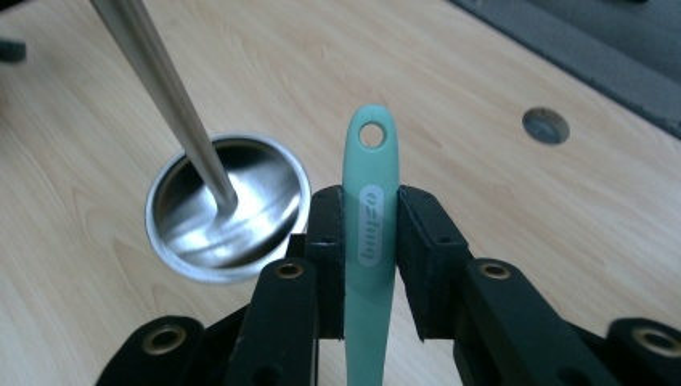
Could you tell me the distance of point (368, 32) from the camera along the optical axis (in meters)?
0.425

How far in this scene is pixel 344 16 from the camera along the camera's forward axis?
1.434 feet

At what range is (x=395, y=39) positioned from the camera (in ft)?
1.382

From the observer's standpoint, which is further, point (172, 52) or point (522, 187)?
point (172, 52)

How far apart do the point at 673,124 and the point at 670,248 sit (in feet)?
3.829

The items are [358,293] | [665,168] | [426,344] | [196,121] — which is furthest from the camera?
[665,168]

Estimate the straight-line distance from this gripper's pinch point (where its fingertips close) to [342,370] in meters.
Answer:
0.196

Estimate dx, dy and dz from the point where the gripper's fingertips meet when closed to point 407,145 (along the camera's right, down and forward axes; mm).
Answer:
(59, -54, 240)

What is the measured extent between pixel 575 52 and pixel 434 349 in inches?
55.92

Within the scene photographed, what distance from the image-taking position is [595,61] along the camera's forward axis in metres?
1.245

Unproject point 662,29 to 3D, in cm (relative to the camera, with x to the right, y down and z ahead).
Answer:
(122.9, -62.0, 132.7)

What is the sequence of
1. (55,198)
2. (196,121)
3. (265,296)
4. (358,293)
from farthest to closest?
(55,198) > (196,121) > (358,293) > (265,296)

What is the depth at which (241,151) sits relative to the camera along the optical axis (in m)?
0.343

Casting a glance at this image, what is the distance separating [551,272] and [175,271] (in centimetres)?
31.9

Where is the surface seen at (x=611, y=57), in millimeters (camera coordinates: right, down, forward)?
(985, -492, 1257)

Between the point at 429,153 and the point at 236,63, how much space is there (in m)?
0.239

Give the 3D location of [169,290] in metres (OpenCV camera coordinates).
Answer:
(-0.140, 0.080, 0.285)

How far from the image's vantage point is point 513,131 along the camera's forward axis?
14.32 inches

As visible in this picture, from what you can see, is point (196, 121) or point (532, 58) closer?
point (196, 121)

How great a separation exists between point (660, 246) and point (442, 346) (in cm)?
22.3

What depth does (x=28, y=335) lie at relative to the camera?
0.879 ft

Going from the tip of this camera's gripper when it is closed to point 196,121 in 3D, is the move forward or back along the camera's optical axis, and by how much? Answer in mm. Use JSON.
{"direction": "forward", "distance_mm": 99}

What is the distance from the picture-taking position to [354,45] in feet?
1.360

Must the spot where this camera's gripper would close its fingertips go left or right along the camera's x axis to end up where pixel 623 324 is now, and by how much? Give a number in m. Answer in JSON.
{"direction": "right", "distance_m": 0.038}

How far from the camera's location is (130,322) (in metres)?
0.274

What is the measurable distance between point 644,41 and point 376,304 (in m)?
1.745

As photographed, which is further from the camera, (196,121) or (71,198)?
(71,198)
